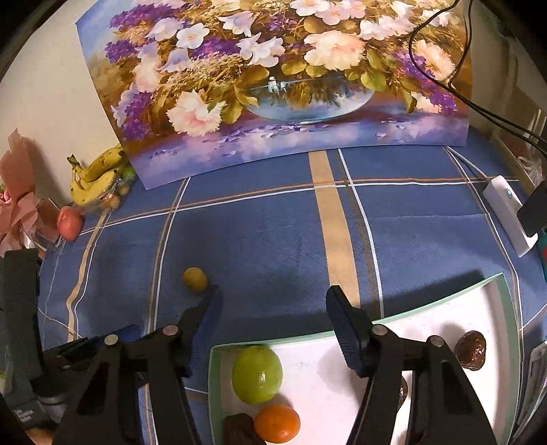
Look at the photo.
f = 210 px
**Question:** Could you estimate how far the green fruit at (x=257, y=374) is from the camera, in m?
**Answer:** 0.122 m

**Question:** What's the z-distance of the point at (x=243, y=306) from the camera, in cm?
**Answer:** 18.6 cm

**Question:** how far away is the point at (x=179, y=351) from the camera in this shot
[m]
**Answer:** 0.064 m

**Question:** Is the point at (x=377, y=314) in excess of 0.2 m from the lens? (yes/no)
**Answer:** no

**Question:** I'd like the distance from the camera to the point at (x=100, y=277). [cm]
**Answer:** 24.9 cm

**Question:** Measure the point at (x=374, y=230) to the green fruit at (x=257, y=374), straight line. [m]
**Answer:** 0.166 m

